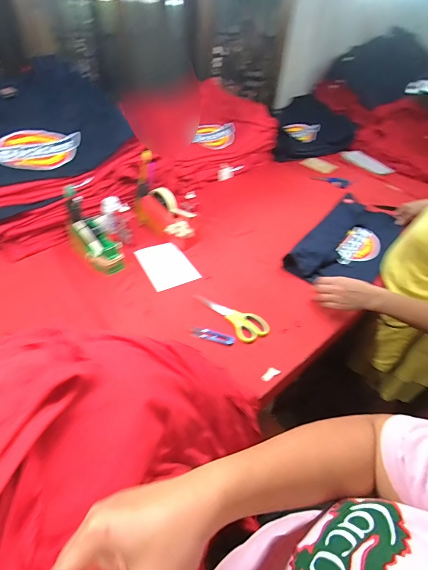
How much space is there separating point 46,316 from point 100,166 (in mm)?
428

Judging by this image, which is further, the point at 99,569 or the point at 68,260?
the point at 68,260

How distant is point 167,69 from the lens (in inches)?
67.43

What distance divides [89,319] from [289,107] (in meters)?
1.296

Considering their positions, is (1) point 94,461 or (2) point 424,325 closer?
(1) point 94,461

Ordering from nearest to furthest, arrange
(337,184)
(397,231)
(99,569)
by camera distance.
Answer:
(99,569), (397,231), (337,184)

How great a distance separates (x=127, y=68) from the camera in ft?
5.243

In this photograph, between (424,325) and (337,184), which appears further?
(337,184)

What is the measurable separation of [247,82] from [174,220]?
1.743m

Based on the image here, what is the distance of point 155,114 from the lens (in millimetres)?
974

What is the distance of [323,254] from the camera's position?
0.906 metres

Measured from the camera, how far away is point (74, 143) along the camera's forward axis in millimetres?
869

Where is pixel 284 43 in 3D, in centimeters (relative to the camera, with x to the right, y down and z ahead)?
(37.0, -126.6, 164.3)

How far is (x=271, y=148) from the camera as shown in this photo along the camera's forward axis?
4.068 feet

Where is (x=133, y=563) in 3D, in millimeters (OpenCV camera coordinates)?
(-57, 196, 221)

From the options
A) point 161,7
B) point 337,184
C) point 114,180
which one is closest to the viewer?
point 114,180

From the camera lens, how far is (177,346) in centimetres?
50.6

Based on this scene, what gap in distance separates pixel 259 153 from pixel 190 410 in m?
1.087

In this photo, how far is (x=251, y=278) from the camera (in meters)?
0.824

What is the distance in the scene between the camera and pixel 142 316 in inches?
27.67

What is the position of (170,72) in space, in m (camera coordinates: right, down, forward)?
(-0.241, -1.182, 1.742)

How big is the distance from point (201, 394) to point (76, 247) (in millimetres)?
556

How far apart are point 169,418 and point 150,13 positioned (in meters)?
1.889
